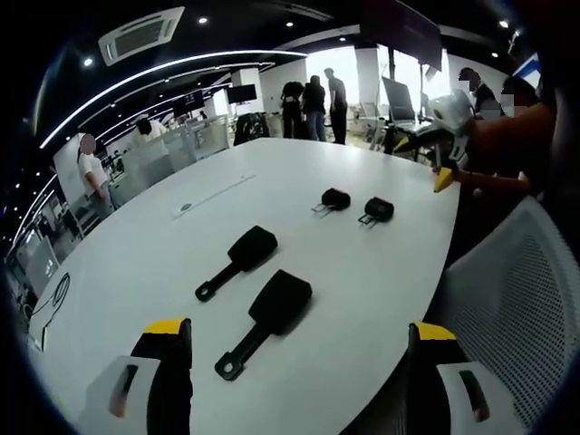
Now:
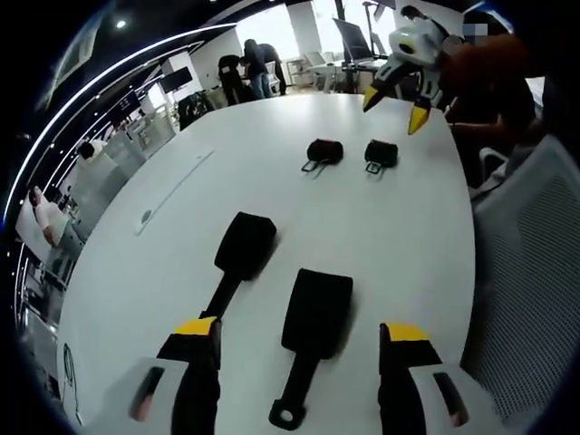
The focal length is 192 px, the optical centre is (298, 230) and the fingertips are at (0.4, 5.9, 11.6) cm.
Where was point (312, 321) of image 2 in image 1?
[273, 302]
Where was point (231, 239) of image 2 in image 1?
[244, 241]
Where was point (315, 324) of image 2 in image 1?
[274, 305]
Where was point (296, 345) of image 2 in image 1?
[258, 318]
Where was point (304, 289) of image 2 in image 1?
[276, 282]
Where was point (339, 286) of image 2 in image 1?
[299, 287]
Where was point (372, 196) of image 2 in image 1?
[357, 242]
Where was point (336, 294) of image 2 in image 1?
[295, 291]
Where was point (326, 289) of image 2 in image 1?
[290, 286]
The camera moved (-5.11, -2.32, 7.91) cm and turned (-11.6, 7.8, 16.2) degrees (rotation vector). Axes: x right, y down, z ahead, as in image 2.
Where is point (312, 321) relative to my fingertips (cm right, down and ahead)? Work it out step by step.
Same point in image 1: (273, 302)
Lens distortion: small
Corrected for the turn = (273, 302) rotated by (11.6, -7.8, -16.2) degrees = (263, 269)
Shift in y = 269 - 321 = -52 px
Pixels from centre = 269 - 230 = 39 px
Depth = (focal length * move down - pixels from centre * move ahead) / shift = (192 * (-2.32) - 39 * 7.91) / (-52) = (-445.44 - 308.49) / (-52) = -753.93 / (-52) = 14.5 cm
Right of the camera ~ 1.2 cm
Down from the camera ~ 7.4 cm
From the fingertips = (right, down, depth) - fingertips = (1.2, 7.4, 14.5) - (0.4, 5.9, 11.6) = (0.8, 1.5, 2.9) cm
Between the fingers? no
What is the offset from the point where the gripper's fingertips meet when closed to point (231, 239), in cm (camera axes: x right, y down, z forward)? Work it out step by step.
Same point in image 1: (244, 241)
Lens distortion: small
Corrected for the turn = (244, 241) rotated by (11.6, -7.8, -16.2) degrees = (215, 221)
Shift in y = 221 - 239 = -18 px
Pixels from centre = 221 - 230 = -9 px
Depth = (focal length * move down - pixels from centre * move ahead) / shift = (192 * (-2.32) - (-9) * 7.91) / (-18) = (-445.44 - (-71.19)) / (-18) = -374.25 / (-18) = 20.8 cm
Right of the camera ~ -7.6 cm
Down from the camera ~ 1.0 cm
From the fingertips = (right, down, depth) - fingertips = (-7.6, 1.0, 20.8) - (0.4, 5.9, 11.6) = (-8.0, -4.9, 9.2) cm
Between the fingers? no
